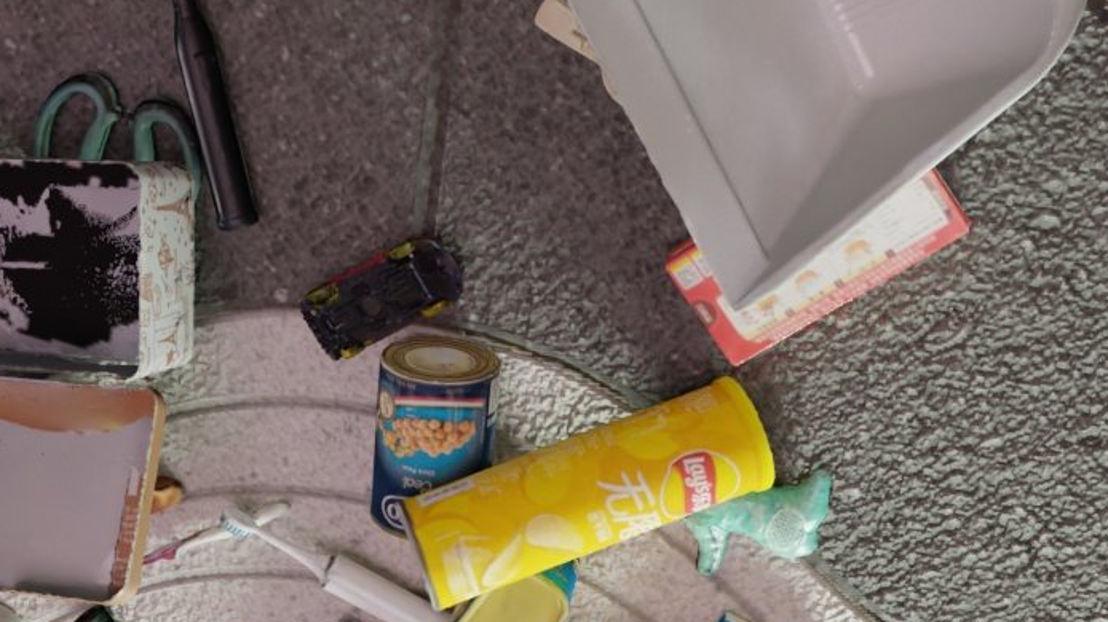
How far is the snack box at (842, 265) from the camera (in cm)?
83.0
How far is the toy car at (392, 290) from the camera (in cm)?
89.8
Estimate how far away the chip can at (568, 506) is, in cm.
85.9
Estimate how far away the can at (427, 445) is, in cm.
90.7
